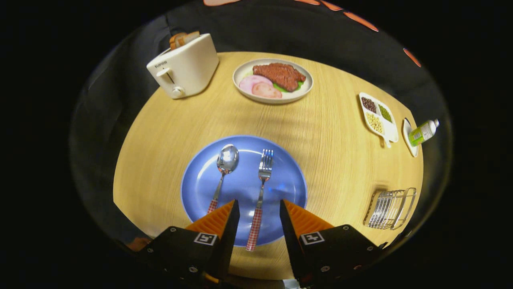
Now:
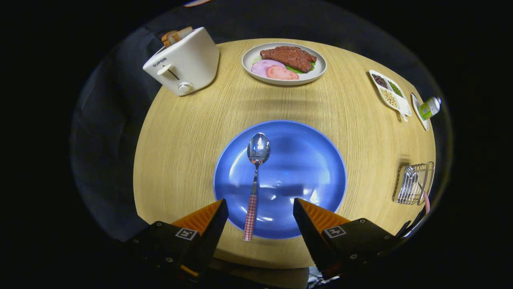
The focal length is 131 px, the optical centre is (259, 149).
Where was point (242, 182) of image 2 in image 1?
[207, 187]
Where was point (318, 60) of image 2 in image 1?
[307, 80]
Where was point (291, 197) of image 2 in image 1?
[251, 208]
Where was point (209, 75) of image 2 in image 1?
[201, 84]
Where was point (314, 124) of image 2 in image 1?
[285, 143]
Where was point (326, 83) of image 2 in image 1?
[308, 104]
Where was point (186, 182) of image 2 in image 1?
[160, 179]
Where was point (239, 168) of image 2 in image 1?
[206, 174]
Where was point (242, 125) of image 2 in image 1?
[218, 135]
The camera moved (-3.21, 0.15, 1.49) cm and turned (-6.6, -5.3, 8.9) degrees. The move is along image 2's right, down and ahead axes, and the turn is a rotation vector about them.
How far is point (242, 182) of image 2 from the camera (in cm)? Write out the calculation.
In image 1: (207, 187)
Lens distortion: too large to triangulate
Depth by eye ≈ 20.8 cm
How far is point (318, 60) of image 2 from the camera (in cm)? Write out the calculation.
In image 1: (307, 80)
Lens distortion: too large to triangulate
Depth by eye ≈ 23.1 cm
